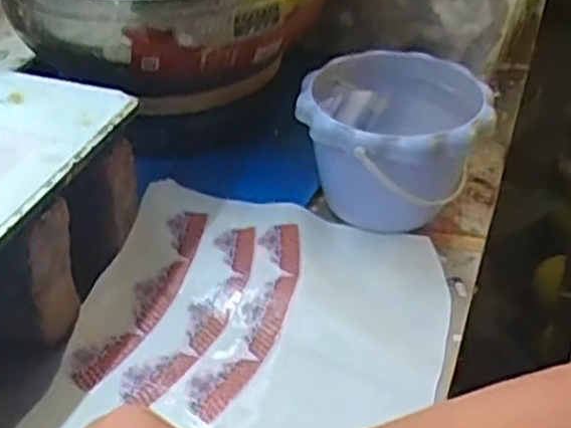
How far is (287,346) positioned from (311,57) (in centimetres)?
54.5

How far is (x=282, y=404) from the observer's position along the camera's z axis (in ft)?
1.772

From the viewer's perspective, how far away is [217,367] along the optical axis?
0.565 meters

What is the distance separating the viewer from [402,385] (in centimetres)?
56.8

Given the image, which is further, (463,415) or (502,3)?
(502,3)

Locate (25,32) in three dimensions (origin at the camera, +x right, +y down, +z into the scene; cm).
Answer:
(-23.2, -16.3, 66.9)

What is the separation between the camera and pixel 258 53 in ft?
2.201

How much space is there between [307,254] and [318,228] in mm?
53

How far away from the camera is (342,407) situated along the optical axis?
0.552 m

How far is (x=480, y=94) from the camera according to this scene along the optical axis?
0.667 metres

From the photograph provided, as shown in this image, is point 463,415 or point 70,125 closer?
point 463,415

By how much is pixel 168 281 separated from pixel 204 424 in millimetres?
145

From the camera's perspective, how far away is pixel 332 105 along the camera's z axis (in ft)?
2.333

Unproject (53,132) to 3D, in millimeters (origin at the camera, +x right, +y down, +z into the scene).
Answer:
(-175, -62, 568)

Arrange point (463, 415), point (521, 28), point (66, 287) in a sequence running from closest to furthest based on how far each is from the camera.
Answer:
point (463, 415), point (66, 287), point (521, 28)

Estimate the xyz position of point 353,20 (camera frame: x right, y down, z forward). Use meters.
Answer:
(0.082, -0.235, 0.942)

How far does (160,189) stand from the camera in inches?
27.57

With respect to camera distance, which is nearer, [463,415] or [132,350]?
[463,415]

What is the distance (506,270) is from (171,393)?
38.69 inches

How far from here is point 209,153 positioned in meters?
0.787

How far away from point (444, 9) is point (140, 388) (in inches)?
22.18

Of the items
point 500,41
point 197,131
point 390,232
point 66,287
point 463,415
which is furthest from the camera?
point 500,41

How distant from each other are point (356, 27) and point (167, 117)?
1.053 ft
